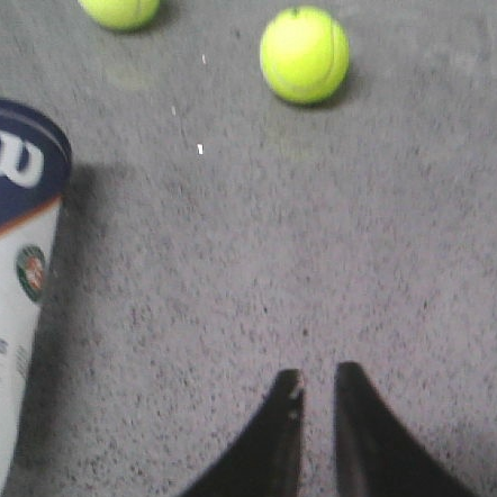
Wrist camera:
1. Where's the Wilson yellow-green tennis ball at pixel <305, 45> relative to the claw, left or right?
left
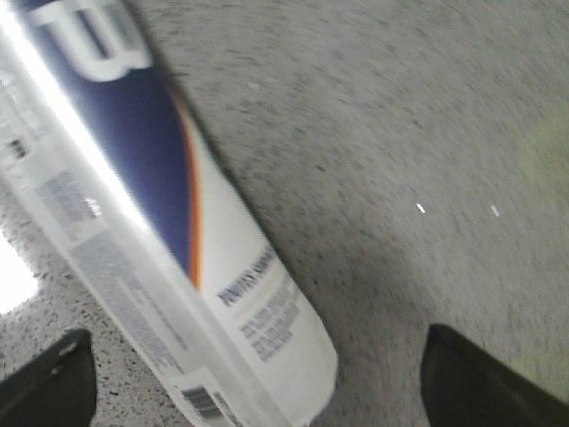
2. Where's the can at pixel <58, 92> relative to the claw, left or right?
left
